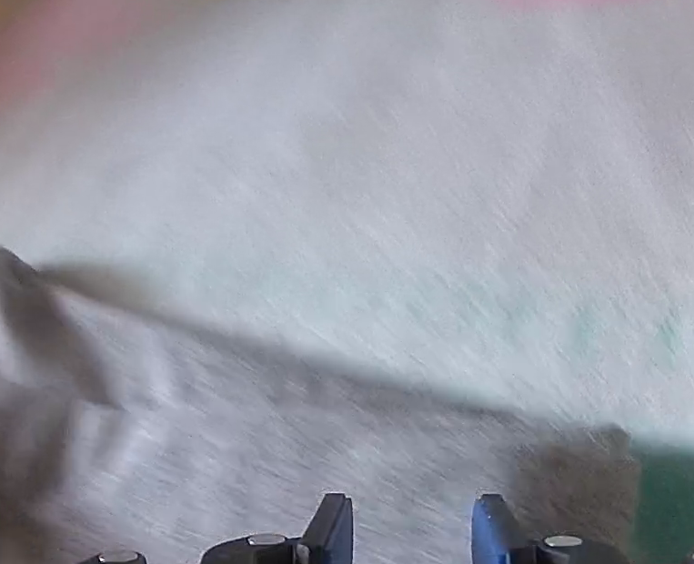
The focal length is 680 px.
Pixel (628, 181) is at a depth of 241 mm.
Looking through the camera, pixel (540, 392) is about 208 mm away.
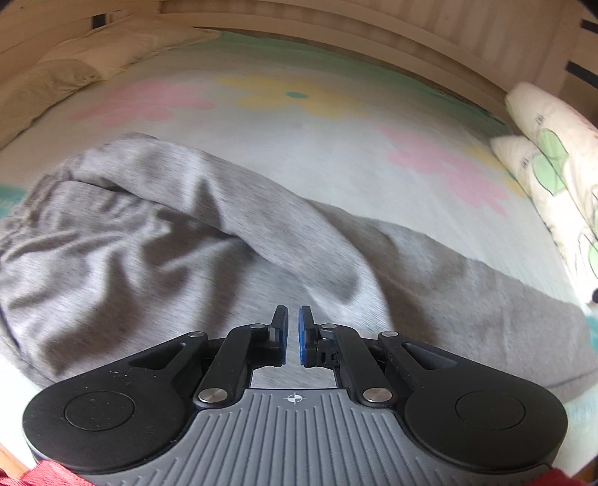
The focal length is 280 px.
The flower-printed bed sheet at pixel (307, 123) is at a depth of 468 mm.
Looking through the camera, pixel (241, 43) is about 851 mm away.
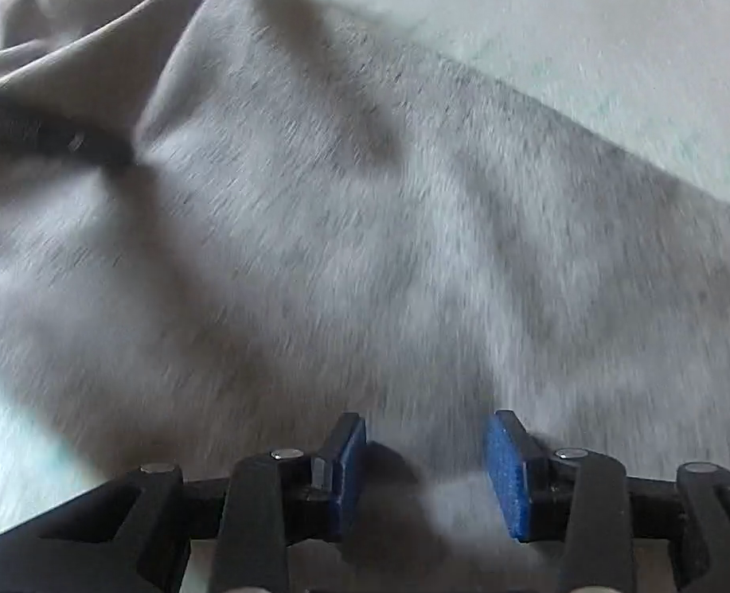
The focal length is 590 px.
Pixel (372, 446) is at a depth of 165 mm.
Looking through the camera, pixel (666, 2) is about 251 mm away.
